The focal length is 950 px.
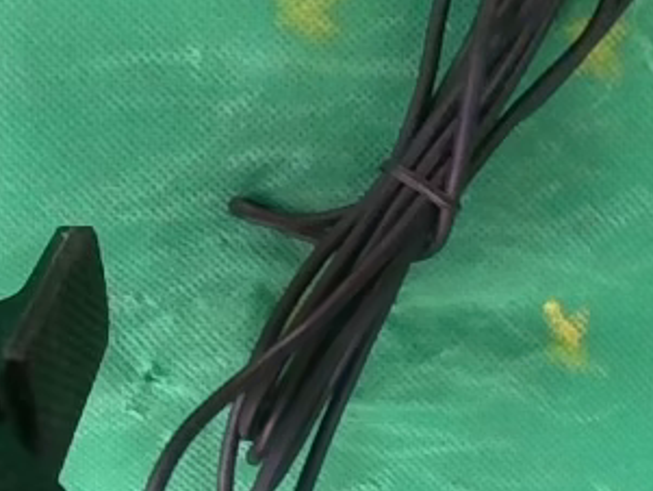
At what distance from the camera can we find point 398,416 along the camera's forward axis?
19.0 cm

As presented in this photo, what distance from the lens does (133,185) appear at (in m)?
0.169

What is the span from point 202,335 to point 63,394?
0.175ft

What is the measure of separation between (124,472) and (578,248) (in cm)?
9.8

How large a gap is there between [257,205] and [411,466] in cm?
6.4

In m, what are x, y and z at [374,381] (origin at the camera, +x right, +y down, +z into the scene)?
(0.009, 0.026, 0.187)

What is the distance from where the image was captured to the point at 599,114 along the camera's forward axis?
0.178m

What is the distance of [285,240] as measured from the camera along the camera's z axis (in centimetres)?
17.6

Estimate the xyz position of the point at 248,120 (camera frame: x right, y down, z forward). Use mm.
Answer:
(-14, -22, 169)

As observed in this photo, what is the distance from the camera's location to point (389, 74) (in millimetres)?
170

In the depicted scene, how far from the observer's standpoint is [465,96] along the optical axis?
0.509ft

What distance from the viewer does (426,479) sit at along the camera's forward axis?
0.195m

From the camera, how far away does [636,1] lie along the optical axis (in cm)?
17.3

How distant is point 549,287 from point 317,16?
70 millimetres

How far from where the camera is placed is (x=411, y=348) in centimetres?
18.6

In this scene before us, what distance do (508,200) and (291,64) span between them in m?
0.049

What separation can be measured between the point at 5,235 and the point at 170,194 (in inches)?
1.18

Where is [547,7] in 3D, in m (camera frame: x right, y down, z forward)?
(0.037, -0.040, 0.157)
